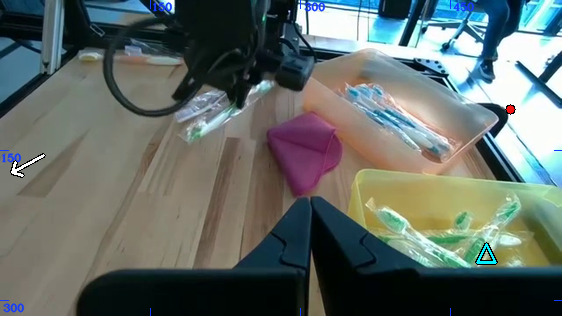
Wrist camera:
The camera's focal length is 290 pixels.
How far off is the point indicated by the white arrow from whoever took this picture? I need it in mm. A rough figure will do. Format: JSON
{"value_mm": 333}
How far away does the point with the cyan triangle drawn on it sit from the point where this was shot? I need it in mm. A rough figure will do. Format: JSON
{"value_mm": 286}
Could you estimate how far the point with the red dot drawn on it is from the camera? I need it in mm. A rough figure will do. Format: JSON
{"value_mm": 2397}
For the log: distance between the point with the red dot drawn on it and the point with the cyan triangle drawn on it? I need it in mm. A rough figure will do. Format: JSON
{"value_mm": 2758}
